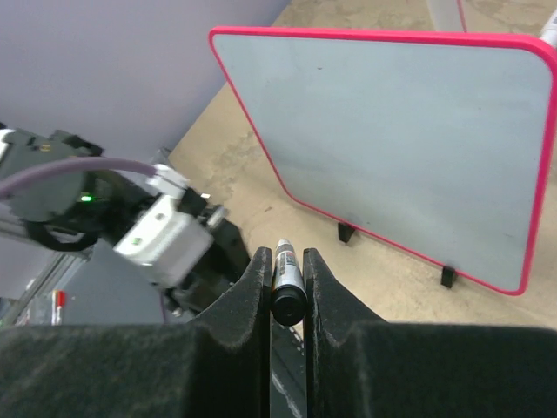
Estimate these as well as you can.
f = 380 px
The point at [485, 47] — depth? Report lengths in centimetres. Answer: 21.6
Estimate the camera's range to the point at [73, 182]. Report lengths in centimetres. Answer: 25.0
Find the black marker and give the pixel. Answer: [286, 270]
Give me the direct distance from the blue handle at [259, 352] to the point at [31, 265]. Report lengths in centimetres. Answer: Not in this picture
